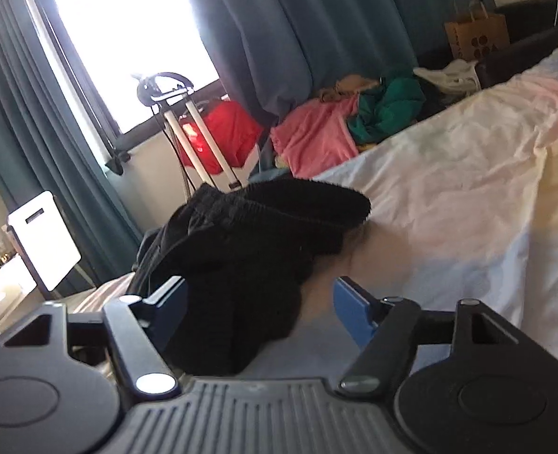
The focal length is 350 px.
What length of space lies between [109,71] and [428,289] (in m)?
1.98

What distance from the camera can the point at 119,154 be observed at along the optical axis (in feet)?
6.00

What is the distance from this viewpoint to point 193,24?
1.47m

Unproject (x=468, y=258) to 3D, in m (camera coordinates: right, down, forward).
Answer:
(0.206, 0.037, 0.343)

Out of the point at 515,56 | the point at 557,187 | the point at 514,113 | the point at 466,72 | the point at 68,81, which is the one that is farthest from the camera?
the point at 68,81

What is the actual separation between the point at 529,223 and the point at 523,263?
0.237 ft

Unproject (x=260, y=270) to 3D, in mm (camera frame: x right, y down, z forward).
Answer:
(-23, 53, 425)

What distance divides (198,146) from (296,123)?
1.368 ft

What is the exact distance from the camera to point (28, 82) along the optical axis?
1575 millimetres

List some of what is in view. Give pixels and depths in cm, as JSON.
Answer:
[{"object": "rumpled pastel sheet", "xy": [511, 190], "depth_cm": 39.4}]

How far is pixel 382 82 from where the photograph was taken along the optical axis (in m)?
1.19

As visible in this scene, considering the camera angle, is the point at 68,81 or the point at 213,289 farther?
the point at 68,81

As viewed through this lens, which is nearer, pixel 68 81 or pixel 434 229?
pixel 434 229

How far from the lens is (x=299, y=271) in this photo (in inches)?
17.67

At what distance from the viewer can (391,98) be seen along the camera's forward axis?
112.6 centimetres

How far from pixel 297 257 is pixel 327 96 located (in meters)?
1.22

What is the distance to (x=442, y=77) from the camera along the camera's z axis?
45.47 inches

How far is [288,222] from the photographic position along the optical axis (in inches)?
17.14
